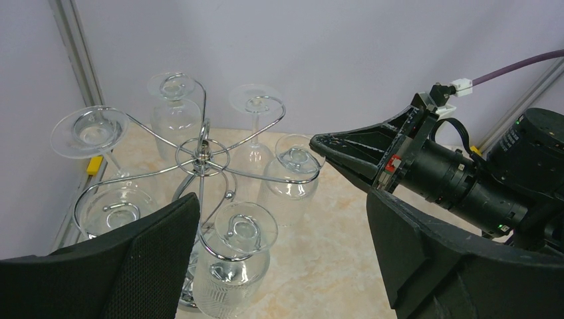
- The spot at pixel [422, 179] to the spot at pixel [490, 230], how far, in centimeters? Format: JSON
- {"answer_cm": 7.8}
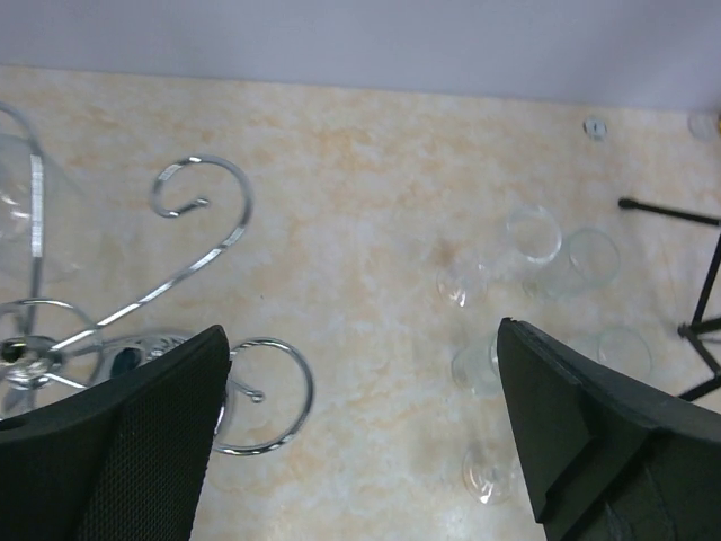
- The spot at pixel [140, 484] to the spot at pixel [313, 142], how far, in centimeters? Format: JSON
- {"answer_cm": 60.1}
